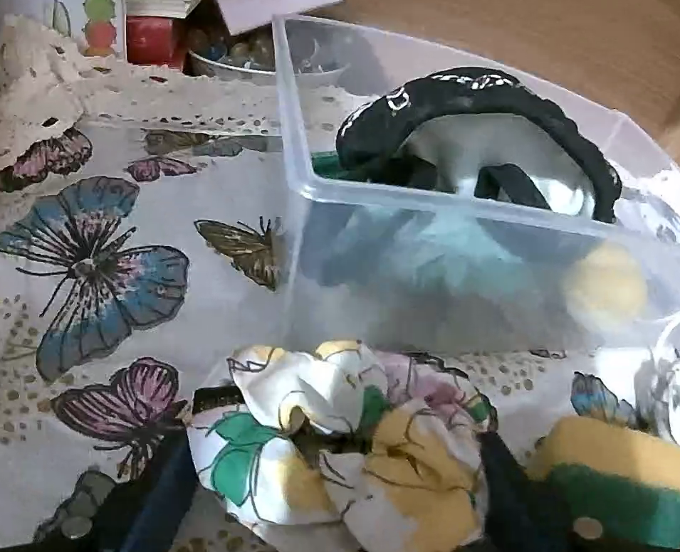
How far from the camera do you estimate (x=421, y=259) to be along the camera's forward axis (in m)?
0.117

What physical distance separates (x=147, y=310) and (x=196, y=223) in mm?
46

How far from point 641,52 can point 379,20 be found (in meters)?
0.293

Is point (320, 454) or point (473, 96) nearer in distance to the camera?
point (320, 454)

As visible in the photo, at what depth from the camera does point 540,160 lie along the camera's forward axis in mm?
145

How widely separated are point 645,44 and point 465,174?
38.3 cm

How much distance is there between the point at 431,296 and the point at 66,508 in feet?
0.402

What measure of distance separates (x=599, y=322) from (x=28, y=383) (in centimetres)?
21.8

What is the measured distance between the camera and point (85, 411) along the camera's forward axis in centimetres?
11.1

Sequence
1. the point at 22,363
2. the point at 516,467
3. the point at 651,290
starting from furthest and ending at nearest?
the point at 651,290 → the point at 22,363 → the point at 516,467

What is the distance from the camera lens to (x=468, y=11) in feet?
1.012

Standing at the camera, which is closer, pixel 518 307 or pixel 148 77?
pixel 518 307

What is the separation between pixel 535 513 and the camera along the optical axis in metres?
0.069

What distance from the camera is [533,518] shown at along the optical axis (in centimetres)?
6.8

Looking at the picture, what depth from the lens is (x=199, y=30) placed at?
224mm

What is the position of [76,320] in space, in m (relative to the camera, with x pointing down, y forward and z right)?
(0.013, 0.133, -0.092)

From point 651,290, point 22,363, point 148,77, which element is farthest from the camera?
point 148,77

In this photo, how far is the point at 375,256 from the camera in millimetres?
114

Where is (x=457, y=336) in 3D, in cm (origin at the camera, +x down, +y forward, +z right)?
(2.1, 15.2, 4.2)

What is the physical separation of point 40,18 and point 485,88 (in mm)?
200

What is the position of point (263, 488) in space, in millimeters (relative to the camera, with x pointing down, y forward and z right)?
(45, 85, -16)

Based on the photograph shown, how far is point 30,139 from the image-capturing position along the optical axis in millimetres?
173
